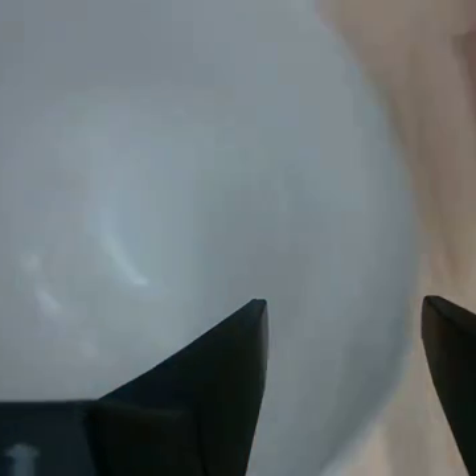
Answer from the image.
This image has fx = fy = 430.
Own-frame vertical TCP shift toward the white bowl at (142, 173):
up
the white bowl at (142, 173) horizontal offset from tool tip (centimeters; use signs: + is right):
-7.0
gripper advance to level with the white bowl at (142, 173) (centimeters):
6.1
